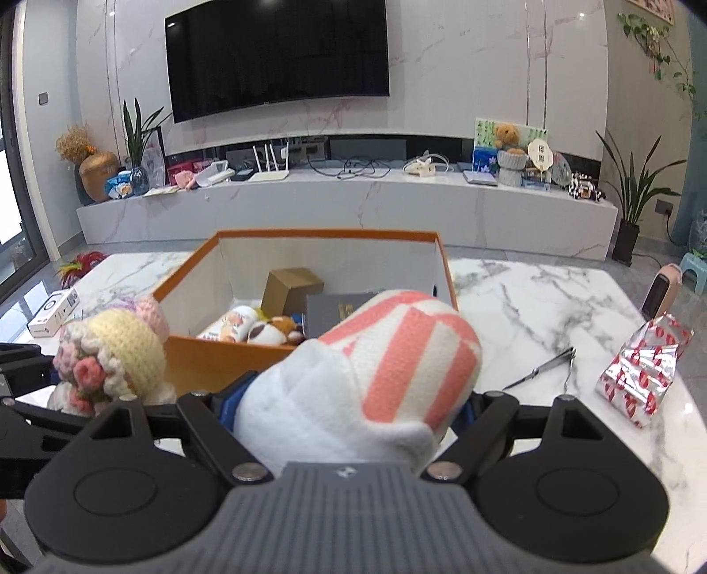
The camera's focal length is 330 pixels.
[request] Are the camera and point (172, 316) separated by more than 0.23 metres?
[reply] Yes.
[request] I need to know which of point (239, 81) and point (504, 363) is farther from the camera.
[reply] Point (239, 81).
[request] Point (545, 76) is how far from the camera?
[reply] 1.162 metres.
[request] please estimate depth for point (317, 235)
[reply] 0.414 metres.
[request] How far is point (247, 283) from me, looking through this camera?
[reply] 0.467 metres.
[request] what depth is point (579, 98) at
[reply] 1.166 metres.
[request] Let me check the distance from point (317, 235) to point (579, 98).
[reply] 1.738 metres.
